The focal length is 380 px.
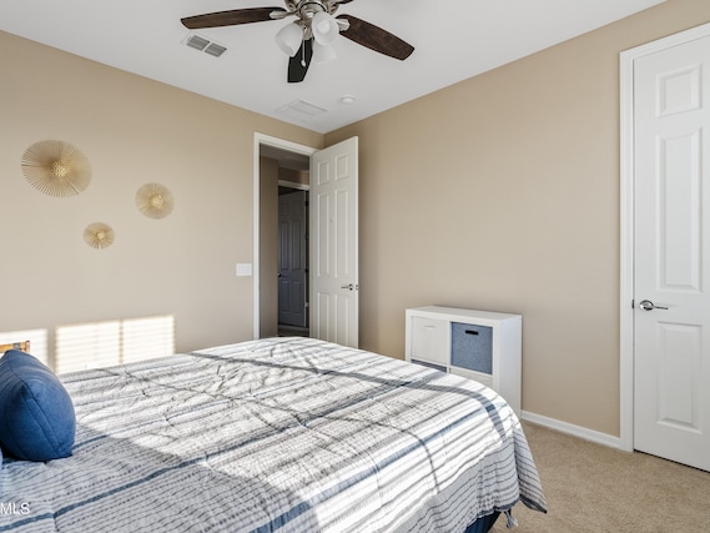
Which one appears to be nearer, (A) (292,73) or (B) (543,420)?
(A) (292,73)

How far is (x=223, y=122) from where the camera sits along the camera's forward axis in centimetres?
365

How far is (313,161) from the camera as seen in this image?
4.42 meters

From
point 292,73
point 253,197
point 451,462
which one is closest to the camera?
point 451,462

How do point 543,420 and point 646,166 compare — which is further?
point 543,420

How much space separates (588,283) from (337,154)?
264 centimetres

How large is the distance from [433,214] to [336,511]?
296 cm

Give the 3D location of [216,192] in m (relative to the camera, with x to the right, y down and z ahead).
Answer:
(-1.33, -0.70, 3.61)

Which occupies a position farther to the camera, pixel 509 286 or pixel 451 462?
pixel 509 286

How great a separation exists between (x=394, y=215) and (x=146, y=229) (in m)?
2.29

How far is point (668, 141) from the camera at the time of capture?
2.36 m

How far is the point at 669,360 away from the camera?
2.36m

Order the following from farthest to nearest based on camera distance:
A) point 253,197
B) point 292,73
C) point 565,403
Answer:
point 253,197, point 565,403, point 292,73

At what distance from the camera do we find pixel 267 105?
3732mm

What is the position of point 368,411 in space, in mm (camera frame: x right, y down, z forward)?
(46, 506, 1346)

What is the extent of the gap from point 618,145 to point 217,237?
323cm

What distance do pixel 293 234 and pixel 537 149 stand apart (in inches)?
186

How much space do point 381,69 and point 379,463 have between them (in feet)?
9.68

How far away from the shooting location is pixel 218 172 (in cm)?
363

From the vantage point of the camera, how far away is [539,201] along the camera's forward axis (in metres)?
2.91

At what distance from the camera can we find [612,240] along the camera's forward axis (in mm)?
2575

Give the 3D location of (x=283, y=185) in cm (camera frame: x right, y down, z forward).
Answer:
(-115, -131, 612)

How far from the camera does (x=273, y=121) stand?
4.05 meters
